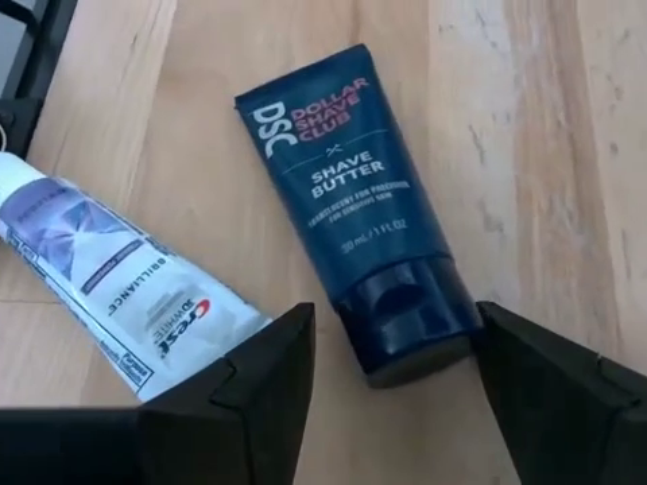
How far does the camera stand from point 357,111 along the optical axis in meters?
0.11

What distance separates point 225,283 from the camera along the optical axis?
12.5 cm

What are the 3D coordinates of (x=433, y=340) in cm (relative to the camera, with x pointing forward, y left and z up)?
(8.7, -2.2, -2.0)

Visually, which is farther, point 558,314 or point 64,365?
point 64,365

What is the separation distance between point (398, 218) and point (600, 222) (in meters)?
0.06

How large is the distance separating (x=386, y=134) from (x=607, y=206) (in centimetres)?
6.2

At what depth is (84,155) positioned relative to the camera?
0.15 m

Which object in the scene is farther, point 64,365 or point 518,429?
point 64,365

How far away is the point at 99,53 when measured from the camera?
0.542ft

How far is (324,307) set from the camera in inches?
4.62

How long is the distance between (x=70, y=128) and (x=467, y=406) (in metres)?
0.15

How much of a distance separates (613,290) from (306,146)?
8.5cm

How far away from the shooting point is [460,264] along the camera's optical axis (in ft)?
0.37

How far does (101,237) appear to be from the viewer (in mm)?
119

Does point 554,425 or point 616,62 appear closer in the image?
point 554,425

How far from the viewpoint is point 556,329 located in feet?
0.34

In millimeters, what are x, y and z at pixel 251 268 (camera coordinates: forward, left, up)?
(125, 20, -7)
